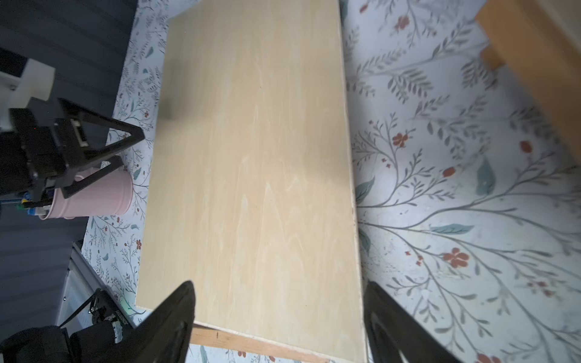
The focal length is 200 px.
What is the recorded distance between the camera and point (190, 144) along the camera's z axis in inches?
10.89

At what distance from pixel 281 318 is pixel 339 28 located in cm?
26.9

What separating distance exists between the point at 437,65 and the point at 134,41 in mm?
611

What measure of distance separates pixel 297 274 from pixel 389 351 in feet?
0.370

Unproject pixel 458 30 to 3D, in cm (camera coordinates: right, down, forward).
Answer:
(16.1, -12.5, 18.5)

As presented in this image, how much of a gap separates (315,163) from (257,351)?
0.636 ft

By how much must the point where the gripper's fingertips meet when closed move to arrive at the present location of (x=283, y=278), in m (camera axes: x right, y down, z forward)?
(0.001, 0.039, 0.100)

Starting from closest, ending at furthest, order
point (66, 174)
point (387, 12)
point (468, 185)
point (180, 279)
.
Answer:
point (468, 185) → point (66, 174) → point (387, 12) → point (180, 279)

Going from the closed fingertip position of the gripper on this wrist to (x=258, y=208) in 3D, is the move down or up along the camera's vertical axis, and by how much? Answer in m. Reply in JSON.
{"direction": "up", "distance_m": 0.020}

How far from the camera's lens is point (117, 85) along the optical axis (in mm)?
547

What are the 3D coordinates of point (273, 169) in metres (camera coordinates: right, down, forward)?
(-0.009, -0.009, 0.216)

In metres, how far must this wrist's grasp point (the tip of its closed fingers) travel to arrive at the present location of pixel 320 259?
0.095

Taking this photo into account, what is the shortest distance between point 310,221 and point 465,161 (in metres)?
0.141

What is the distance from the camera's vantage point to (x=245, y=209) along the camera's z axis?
22.4 cm

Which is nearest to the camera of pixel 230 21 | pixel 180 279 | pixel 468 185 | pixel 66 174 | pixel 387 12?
pixel 468 185

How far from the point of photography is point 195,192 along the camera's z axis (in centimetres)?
26.0

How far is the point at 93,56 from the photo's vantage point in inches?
19.46

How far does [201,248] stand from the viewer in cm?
24.4

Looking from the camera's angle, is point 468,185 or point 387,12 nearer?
point 468,185

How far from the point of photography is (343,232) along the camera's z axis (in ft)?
0.579

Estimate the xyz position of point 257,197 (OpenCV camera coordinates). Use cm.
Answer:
(-2.6, 2.0, 21.9)

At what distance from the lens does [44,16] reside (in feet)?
1.375

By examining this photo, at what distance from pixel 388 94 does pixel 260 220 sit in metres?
0.179

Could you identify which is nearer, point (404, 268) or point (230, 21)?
point (404, 268)

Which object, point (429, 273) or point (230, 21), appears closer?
point (429, 273)

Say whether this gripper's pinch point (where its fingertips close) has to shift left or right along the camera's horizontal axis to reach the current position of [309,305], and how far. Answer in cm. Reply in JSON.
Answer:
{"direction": "right", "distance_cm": 2.4}

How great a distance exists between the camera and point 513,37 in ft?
0.426
